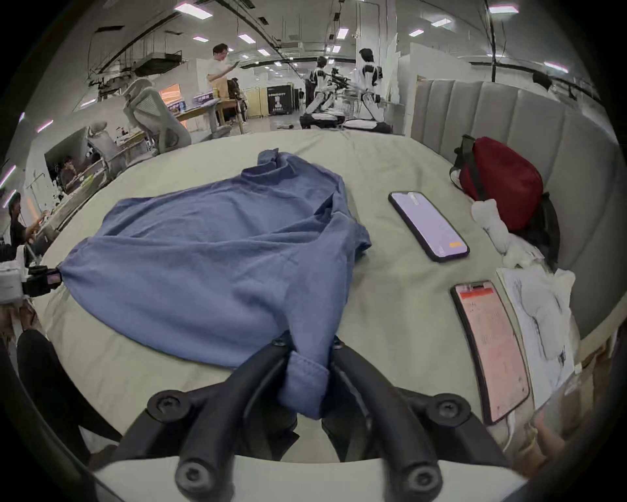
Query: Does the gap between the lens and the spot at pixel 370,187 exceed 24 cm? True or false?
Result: true
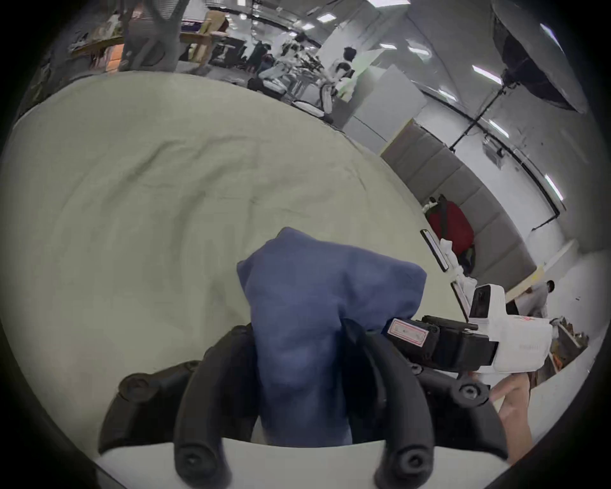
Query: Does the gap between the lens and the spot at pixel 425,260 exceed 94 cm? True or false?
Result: false
